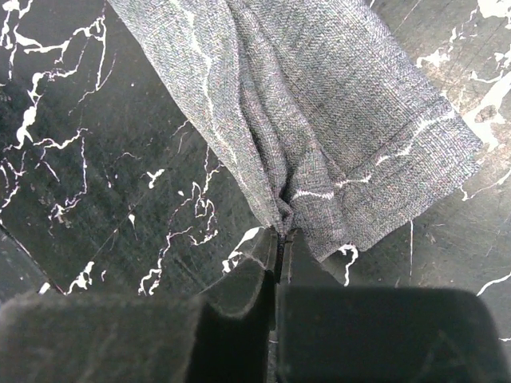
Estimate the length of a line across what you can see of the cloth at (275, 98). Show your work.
Actual size ≈ 9.2 cm
Endpoints: (209, 145), (383, 24)
Size in pixels = √((383 − 209)² + (145 − 24)²) = 212 px
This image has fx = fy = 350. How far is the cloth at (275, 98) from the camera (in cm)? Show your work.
Depth = focal length × actual size / size in pixels = 350 × 9.2 / 212 = 15.2 cm
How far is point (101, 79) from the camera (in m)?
0.203
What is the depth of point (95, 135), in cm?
21.4
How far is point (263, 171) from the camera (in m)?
0.150
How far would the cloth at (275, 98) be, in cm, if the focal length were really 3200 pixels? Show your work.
Depth = focal length × actual size / size in pixels = 3200 × 9.2 / 212 = 138.9 cm
